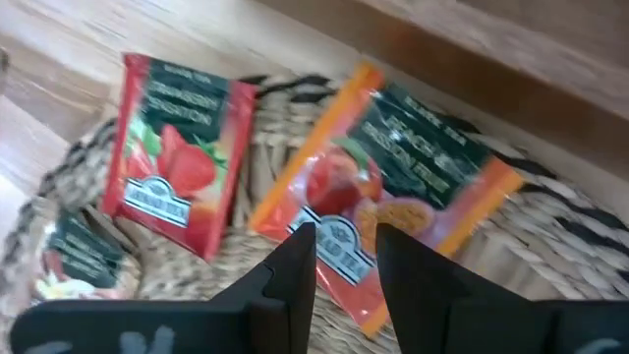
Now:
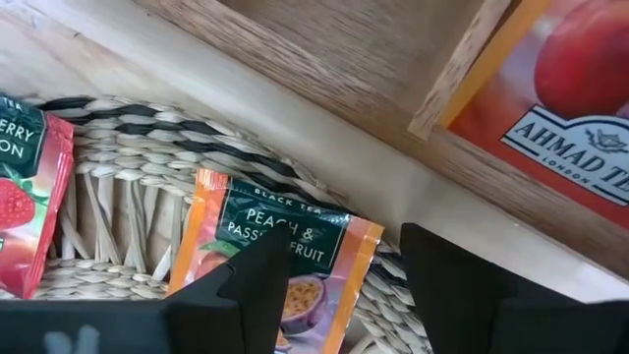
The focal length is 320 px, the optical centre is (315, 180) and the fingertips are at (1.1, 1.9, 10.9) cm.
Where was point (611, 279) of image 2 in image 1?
out of view
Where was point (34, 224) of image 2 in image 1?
[215, 186]
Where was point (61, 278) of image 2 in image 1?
[232, 245]
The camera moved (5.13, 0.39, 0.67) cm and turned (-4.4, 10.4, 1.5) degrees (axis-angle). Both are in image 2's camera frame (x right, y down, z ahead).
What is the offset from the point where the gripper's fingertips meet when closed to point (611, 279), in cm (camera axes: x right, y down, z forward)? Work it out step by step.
Match in image 1: out of view, so can't triangulate
Depth by eye ≈ 11.1 cm
Right of the camera = (x − centre x) × depth / focal length = (611 − 315) × 11.1 / 320 = 10.3 cm
Down from the camera = (y − centre y) × depth / focal length = (279 − 180) × 11.1 / 320 = 3.4 cm
Offset = (right, down, depth) − fingertips = (10.3, 3.4, 11.1) − (1.1, 1.9, 10.9) = (9.2, 1.5, 0.2) cm
Would the fingertips close on that exact spot? no
